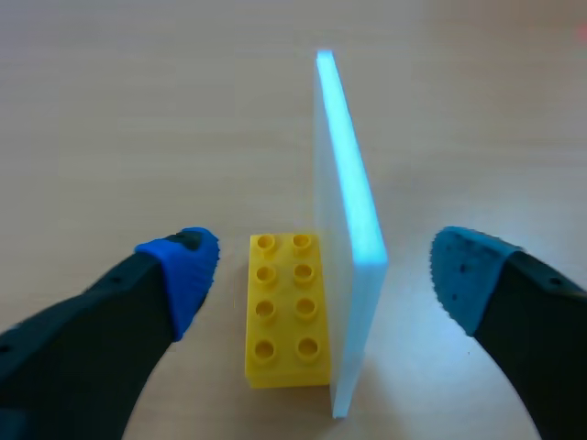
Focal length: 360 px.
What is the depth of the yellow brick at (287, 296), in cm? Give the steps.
Physical span ≈ 6.5 cm
Edges: (287, 233), (287, 386)
Span in the image = 386 − 233 = 153 px
Depth = focal length × physical span / span in the image = 360 × 6.5 / 153 = 15.3 cm
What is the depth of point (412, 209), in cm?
20.4
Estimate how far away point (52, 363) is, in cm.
6.2
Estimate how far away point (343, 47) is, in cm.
31.9
